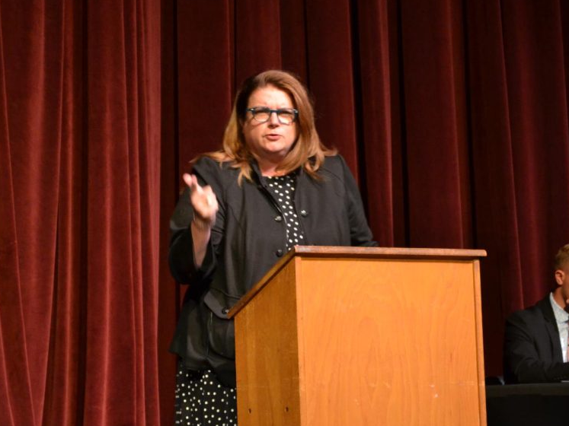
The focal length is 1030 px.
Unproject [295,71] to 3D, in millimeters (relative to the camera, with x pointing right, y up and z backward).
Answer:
(46, 566, -4122)

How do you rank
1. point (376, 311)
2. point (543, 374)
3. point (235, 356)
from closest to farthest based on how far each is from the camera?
point (376, 311) < point (235, 356) < point (543, 374)

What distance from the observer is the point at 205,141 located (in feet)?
12.7

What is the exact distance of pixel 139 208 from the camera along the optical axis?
3661mm

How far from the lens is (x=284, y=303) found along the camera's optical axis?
1898 mm

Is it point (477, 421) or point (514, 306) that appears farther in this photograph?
point (514, 306)

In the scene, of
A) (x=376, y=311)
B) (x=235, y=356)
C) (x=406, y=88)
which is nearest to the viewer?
(x=376, y=311)

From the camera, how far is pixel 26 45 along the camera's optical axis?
3.60 m

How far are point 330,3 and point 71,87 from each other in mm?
1096

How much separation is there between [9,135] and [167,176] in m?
0.64

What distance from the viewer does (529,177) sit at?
4408 millimetres

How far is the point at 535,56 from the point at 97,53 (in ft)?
6.51

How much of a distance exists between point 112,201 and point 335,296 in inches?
75.2

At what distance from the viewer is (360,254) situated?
1.88 metres

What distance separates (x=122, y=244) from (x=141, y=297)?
0.66ft

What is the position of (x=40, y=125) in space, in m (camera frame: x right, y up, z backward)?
(-0.85, 0.30, -3.62)

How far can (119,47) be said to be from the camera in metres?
3.68

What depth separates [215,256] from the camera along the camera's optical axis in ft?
8.24

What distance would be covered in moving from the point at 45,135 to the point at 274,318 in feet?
6.26

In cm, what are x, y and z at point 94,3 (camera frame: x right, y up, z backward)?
(-68, 75, -370)

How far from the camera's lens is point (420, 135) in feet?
13.9

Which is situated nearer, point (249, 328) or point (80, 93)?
point (249, 328)

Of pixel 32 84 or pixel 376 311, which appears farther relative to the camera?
pixel 32 84
